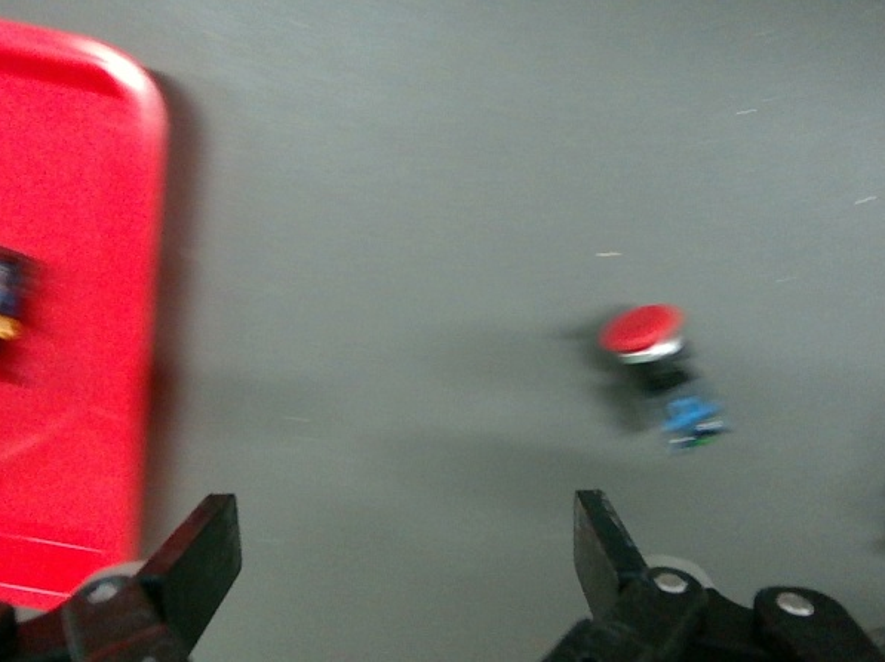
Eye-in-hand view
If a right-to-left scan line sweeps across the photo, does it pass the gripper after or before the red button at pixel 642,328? after
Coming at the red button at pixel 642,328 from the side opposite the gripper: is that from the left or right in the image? right
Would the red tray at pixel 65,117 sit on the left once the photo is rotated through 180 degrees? no
